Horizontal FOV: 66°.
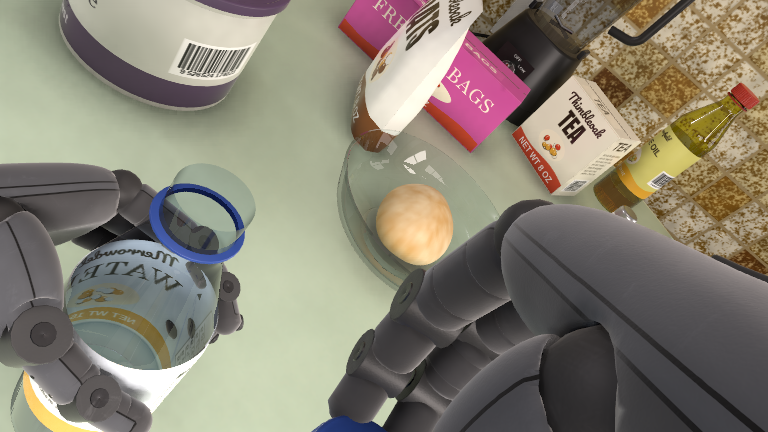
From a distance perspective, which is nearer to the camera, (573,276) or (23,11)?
(573,276)

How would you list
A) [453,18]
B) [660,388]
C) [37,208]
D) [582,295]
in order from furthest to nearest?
[453,18] > [37,208] > [582,295] > [660,388]

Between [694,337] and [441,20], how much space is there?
569 millimetres

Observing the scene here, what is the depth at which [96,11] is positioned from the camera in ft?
1.51

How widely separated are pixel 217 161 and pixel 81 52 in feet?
0.45

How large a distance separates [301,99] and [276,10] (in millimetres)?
169

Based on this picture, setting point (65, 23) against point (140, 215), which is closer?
point (140, 215)

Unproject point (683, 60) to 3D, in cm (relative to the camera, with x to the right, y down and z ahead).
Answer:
(54.9, -28.5, 108.4)

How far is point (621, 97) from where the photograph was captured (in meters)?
1.15

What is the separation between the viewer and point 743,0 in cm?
100.7

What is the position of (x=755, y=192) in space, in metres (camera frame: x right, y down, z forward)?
(0.738, -0.047, 1.175)

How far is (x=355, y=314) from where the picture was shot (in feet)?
1.66

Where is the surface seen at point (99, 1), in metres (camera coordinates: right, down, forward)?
(-0.219, -0.165, 0.454)

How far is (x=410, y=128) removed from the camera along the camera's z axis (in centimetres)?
75.5

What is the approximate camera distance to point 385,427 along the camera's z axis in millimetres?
185

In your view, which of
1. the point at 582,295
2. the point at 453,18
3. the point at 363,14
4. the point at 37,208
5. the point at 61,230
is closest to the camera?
the point at 582,295

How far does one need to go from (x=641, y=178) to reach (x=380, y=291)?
1.874 ft

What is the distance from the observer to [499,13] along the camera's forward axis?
1133mm

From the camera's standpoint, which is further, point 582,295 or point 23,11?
point 23,11

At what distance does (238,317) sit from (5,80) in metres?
0.29

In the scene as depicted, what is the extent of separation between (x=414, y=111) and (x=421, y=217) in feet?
0.49

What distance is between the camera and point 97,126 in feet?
1.53

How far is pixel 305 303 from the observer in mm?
481
